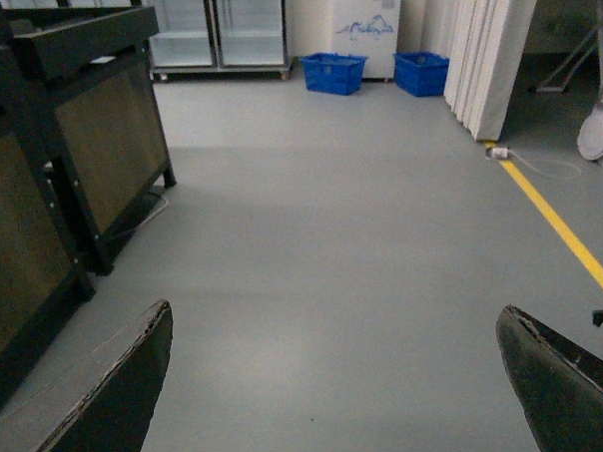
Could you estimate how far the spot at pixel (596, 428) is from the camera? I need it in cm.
Roughly 7.0 centimetres.
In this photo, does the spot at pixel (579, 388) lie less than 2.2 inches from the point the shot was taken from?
Nope.
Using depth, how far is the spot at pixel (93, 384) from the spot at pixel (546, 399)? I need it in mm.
Roughly 89 millimetres.
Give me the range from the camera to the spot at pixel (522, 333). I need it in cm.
Roughly 8.9 centimetres.
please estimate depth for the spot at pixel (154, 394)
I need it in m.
Roughly 0.089 metres.
